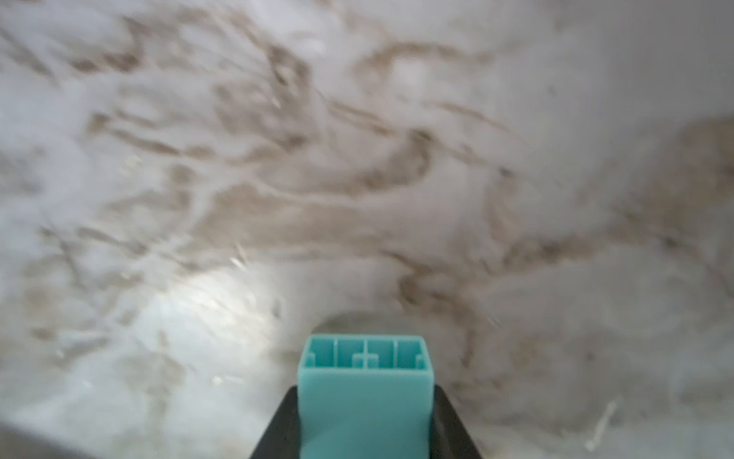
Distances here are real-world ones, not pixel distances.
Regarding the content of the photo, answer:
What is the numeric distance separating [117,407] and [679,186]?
0.529ft

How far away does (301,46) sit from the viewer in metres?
0.079

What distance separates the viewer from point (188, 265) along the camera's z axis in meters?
0.091

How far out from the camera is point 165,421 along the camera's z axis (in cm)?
10.2

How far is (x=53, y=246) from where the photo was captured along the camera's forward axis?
9.0 cm

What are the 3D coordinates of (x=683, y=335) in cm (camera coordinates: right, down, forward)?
(8.6, 2.7, 9.6)

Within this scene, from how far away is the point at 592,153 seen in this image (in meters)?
0.085

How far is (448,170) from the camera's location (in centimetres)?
8.6

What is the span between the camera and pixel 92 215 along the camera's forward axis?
0.289 feet

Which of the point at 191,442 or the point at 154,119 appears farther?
the point at 191,442

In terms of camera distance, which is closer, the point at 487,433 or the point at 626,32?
the point at 626,32

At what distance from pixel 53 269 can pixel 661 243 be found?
160 mm

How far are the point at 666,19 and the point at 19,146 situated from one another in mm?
159

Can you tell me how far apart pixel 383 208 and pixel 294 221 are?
0.023 metres

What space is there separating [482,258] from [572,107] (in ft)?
0.134

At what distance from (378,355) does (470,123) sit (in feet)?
0.190

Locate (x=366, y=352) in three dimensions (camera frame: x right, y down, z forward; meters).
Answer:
(0.000, 0.028, 0.085)

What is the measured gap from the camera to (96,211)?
88 mm

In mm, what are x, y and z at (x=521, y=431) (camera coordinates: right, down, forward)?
(44, 54, 102)

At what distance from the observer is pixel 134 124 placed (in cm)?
8.3
